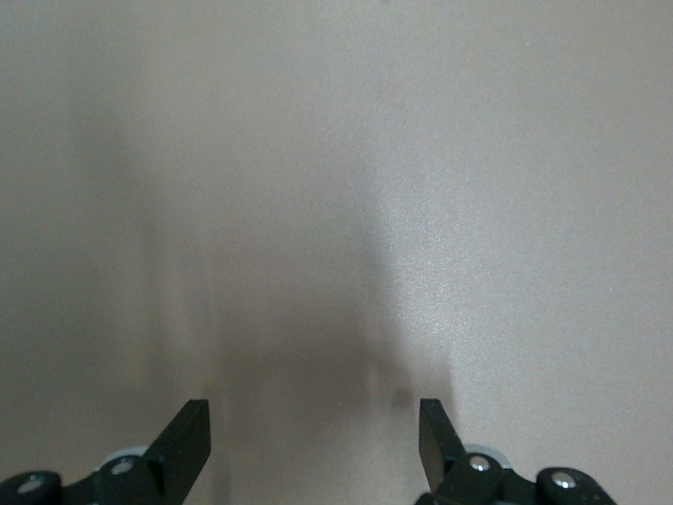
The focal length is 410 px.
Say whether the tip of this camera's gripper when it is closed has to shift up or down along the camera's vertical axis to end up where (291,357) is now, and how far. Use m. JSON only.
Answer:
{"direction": "up", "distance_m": 0.019}

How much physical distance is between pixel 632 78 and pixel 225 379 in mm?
219

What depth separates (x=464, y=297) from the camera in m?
0.17

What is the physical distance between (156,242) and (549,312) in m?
0.17

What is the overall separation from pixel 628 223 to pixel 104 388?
237mm

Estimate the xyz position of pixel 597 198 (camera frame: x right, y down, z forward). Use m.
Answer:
(0.111, -0.025, 0.173)

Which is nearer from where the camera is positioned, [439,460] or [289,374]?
[439,460]

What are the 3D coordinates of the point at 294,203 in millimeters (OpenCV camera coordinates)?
(-20, -23, 178)

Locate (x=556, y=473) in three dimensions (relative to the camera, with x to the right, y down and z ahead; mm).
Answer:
(53, 53, 99)

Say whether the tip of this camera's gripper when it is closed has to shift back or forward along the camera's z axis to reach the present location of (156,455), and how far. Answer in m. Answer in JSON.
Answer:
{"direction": "back", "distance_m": 0.049}

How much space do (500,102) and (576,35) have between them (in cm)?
4.5

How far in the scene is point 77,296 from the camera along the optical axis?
7.06 inches

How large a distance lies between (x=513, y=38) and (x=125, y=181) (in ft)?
0.60

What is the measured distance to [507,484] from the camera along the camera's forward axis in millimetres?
103

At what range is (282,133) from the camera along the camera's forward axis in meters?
0.18

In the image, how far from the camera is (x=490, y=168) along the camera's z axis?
0.18m

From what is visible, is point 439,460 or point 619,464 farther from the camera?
point 619,464

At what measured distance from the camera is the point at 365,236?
17.6cm

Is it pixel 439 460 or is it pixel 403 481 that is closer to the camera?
pixel 439 460

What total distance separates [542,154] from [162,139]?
0.17m

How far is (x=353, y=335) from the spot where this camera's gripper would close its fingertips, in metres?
0.04

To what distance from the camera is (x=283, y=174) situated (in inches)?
7.04

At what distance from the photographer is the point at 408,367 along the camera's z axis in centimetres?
17.3

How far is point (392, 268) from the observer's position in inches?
6.90

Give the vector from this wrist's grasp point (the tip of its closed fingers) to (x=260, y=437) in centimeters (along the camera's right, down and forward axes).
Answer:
(-2.4, 1.5, 1.0)
